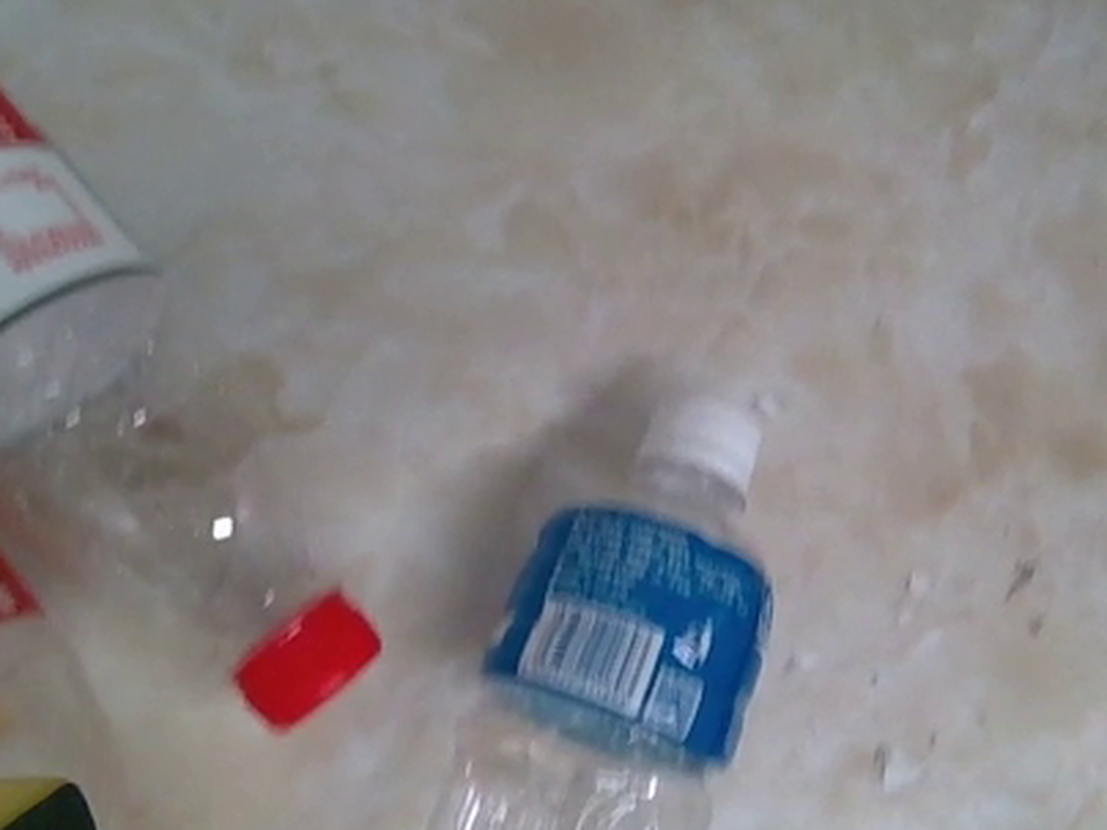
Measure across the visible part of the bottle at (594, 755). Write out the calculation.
Actual size ≈ 6.1 cm
Endpoints: (474, 715), (705, 793)
Apparent size = sqrt((705 - 474)^2 + (793 - 715)^2) = 244 px
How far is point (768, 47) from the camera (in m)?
0.38
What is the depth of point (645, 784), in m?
0.26
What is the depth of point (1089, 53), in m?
0.43
